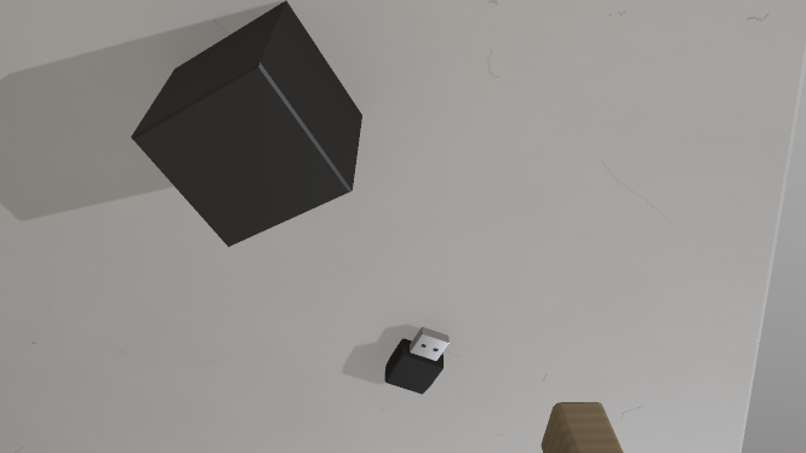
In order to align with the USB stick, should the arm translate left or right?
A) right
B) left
A

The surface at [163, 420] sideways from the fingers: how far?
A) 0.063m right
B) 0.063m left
B

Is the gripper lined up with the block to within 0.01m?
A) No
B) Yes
A

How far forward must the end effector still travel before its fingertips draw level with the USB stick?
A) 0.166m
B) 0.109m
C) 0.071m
B

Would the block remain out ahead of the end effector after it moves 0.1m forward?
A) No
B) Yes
A

